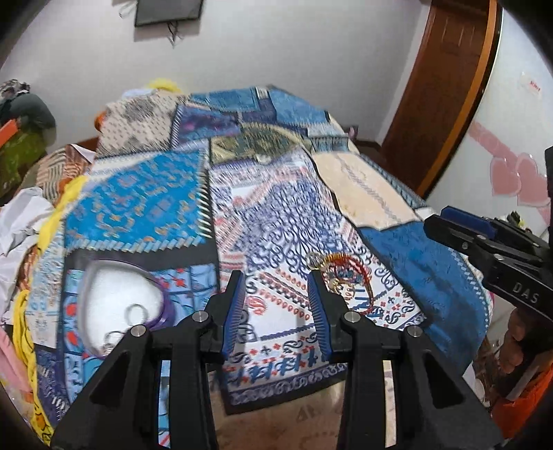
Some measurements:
depth of the heart-shaped box at column 118, row 298
Roughly is fine.
Answer:
Roughly 15 cm from the viewpoint.
Tell me the distance from the camera to pixel column 198, row 128. Roughly is fine.
Answer:
Looks like 55 cm.
Say the depth of pixel column 142, row 358. Roughly is fine.
Answer:
Somewhere near 5 cm.
Which sits closer to the camera, pixel column 199, row 173 or pixel column 283, row 56, in this frame?
Answer:
Going with pixel column 199, row 173.
What's the as-the-crow-flies distance from pixel column 270, row 337 to the heart-shaped box at column 118, row 298? Roughly is fine.
Answer:
approx 14 cm
Is the gap between the camera and pixel column 396, row 152 smaller than 96 cm? Answer yes or no.
Answer:
no
Between pixel column 450, row 142 and pixel column 270, row 337, which is at greater depth?
Answer:
That would be pixel column 450, row 142.
